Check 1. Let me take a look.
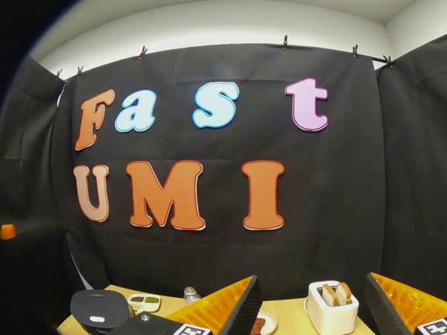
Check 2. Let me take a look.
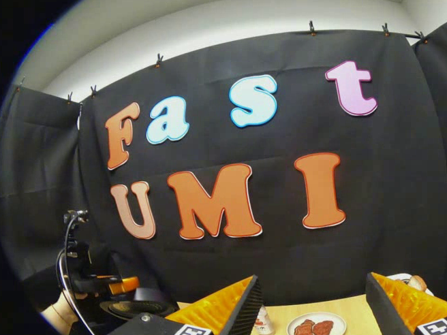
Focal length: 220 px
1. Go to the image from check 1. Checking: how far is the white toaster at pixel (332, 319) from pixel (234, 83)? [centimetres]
99.1 cm
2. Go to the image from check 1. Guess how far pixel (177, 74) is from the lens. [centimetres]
88.9 cm
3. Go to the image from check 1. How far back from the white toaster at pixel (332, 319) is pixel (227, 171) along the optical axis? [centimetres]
41.0 cm
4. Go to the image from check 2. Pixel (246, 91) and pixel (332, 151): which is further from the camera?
pixel (246, 91)
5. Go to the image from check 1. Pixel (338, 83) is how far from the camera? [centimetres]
80.3 cm
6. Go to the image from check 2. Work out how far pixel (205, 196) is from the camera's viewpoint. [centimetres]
80.1 cm
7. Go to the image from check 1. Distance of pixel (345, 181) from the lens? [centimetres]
74.5 cm
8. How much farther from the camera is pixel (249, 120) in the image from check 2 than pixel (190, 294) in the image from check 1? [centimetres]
17.1 cm
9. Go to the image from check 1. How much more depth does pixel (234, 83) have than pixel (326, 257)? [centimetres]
11.9 cm
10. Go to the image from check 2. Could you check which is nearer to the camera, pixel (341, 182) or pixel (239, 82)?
pixel (341, 182)
